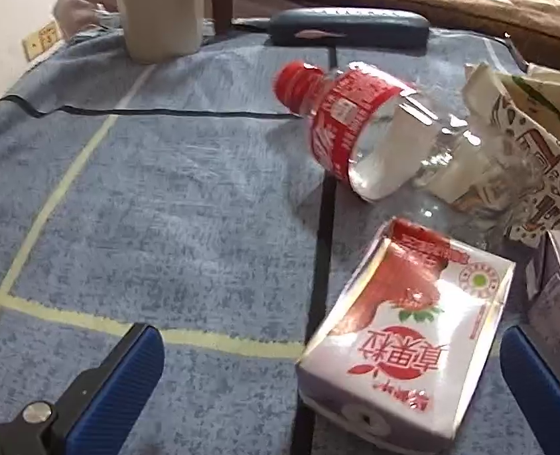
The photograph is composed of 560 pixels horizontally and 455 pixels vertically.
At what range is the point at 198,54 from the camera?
322 mm

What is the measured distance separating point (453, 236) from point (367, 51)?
0.689ft

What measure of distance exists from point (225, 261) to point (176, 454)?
0.282 ft

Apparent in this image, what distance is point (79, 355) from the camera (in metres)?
0.147

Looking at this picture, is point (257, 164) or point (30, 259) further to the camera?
point (257, 164)

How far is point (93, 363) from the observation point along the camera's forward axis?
0.476 ft

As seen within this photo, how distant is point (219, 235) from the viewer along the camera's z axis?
0.190m

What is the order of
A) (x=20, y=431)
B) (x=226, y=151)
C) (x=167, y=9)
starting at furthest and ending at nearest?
(x=167, y=9), (x=226, y=151), (x=20, y=431)

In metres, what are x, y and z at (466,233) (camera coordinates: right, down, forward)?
(0.089, 0.004, 0.181)

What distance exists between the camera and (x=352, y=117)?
172 millimetres

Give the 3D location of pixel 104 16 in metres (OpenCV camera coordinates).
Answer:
(-0.182, -0.205, 0.343)

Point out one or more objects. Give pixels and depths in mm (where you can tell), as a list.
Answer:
- crumpled paper bag [542, 131]: 141 mm
- dark glasses case [350, 28]
- blue cloth [84, 231]: 194 mm
- red cap [298, 87]: 217 mm

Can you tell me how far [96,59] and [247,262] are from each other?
259 mm

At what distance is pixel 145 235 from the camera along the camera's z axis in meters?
0.191

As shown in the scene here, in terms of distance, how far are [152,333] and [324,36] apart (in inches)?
11.90

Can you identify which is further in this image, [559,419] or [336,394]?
[336,394]

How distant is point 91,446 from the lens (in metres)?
0.070

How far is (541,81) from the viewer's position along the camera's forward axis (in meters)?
0.147
